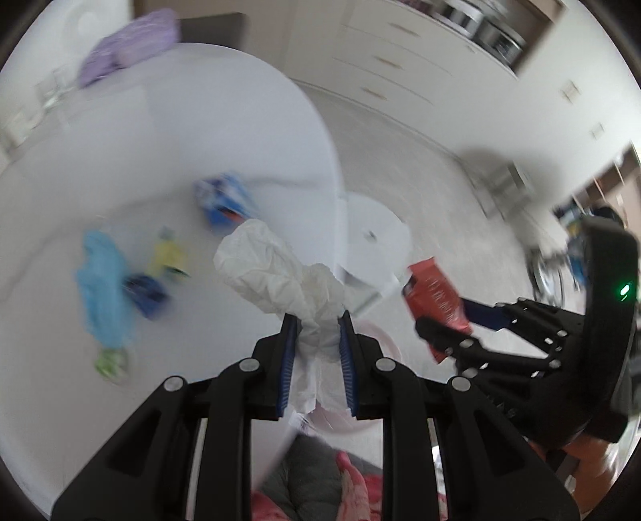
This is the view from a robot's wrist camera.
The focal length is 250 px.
Would you say the point at (357,100) or the point at (237,121) is farther from the camera?
Answer:
the point at (357,100)
Give me the depth of the point at (460,74). Report lengths in centimetres. A rough figure will do.
Answer:
107 cm
Range to the point at (110,287) (centimetres)? A rough figure will do.
Answer:
17 cm
Could you check if the point at (151,234) is closer to the camera than 20 cm?
Answer:
no
